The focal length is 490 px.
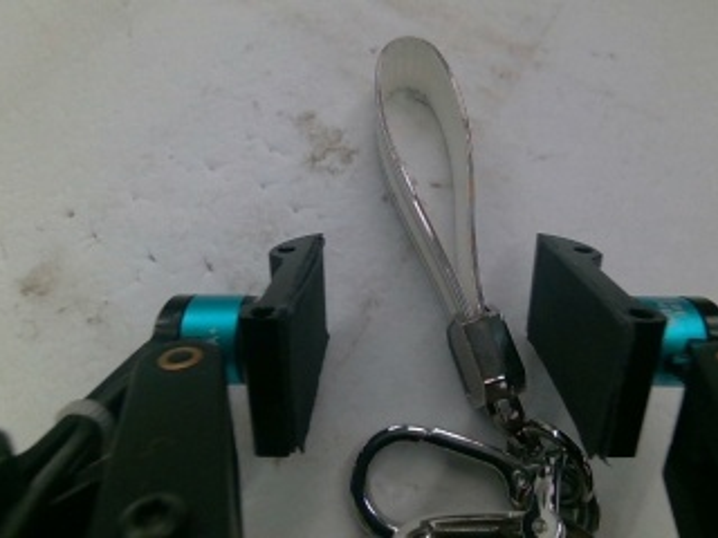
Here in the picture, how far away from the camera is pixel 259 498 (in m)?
0.097

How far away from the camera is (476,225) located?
0.394ft

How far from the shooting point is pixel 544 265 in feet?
0.293

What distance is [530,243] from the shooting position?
0.387 ft

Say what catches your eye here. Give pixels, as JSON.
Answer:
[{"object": "keyring strap", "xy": [427, 184]}]

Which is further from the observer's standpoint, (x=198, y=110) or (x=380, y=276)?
(x=198, y=110)

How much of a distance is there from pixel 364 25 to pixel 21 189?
0.105 m

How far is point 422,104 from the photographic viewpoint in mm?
136

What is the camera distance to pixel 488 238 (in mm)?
119

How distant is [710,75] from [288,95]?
4.90 inches

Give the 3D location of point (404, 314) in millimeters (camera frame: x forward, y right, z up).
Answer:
(112, 11, -11)

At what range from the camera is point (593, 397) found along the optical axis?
0.243 ft

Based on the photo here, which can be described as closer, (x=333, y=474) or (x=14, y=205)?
(x=333, y=474)

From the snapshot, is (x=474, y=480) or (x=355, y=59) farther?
(x=355, y=59)

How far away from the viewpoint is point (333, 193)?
0.125m

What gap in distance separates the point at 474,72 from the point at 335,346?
3.54 inches

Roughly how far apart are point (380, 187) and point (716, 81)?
106 mm

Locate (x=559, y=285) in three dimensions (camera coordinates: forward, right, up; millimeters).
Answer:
(84, 35, -3)
